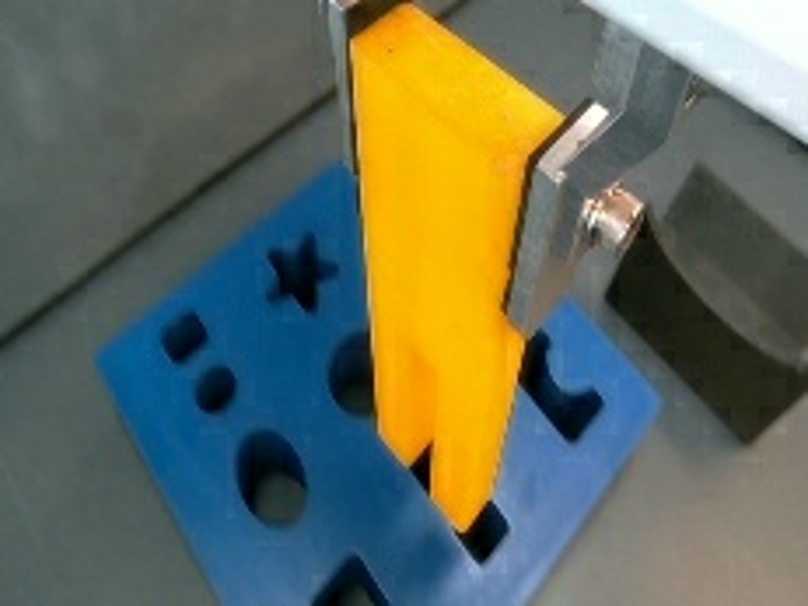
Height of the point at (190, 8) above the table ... 7.0 centimeters
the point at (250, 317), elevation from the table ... 4.9 centimeters
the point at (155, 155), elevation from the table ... 2.8 centimeters
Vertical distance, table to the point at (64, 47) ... 8.2 centimeters
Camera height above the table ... 31.9 centimeters
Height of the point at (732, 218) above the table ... 2.6 centimeters
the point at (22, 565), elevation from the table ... 0.0 centimeters
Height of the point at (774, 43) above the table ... 28.1 centimeters
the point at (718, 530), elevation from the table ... 0.0 centimeters
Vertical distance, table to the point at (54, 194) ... 3.9 centimeters
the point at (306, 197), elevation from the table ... 5.0 centimeters
